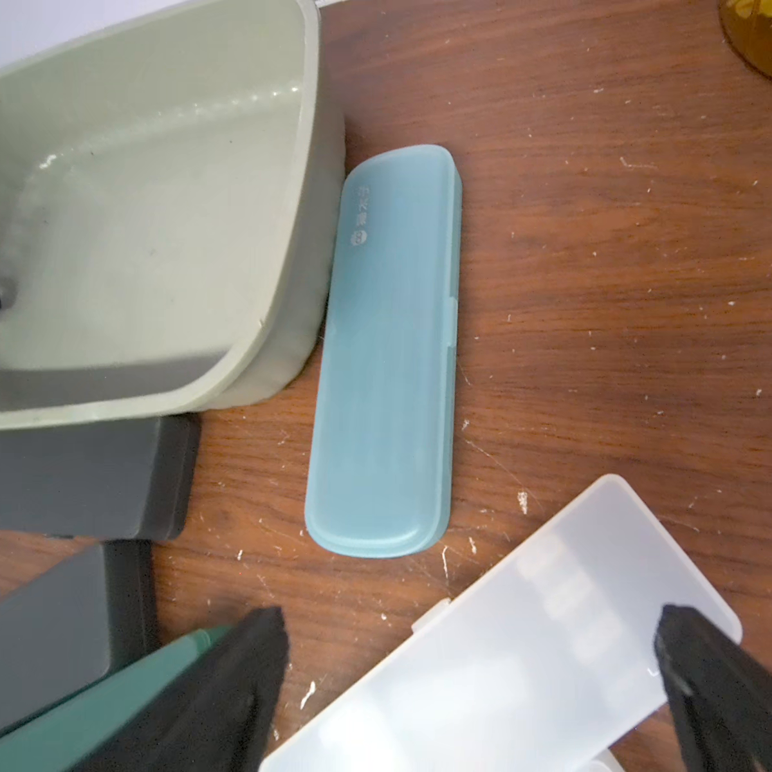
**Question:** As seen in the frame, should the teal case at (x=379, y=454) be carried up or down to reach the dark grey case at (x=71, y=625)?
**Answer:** down

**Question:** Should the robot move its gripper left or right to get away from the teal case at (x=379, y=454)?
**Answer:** right

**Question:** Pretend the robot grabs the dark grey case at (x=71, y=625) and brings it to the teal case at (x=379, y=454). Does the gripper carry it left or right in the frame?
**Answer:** right

